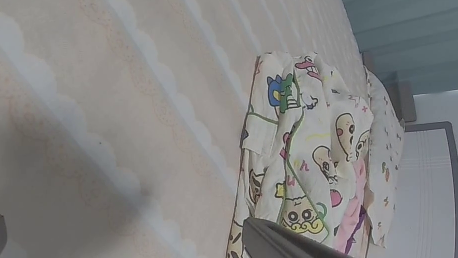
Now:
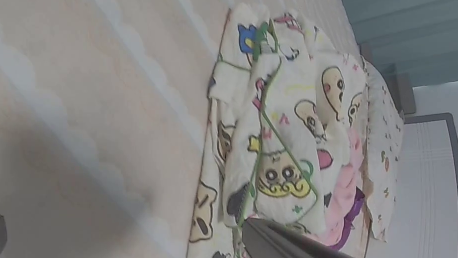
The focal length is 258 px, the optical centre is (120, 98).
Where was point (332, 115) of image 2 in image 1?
[343, 156]
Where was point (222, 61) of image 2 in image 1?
[253, 113]
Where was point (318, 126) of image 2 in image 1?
[331, 168]
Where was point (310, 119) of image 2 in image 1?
[324, 164]
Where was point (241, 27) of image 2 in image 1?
[269, 79]
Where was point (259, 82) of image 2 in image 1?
[285, 135]
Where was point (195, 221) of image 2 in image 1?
[229, 254]
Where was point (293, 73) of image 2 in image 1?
[313, 122]
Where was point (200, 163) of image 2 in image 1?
[234, 205]
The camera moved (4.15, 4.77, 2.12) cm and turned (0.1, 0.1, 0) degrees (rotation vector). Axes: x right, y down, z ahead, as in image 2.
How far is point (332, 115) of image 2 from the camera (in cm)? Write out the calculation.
Same point in image 1: (343, 156)
Lens distortion: too large to triangulate
Estimated depth ~ 20.6 cm
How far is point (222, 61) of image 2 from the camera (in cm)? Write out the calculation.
Same point in image 1: (253, 113)
Lens distortion: too large to triangulate
Estimated depth ~ 21.7 cm
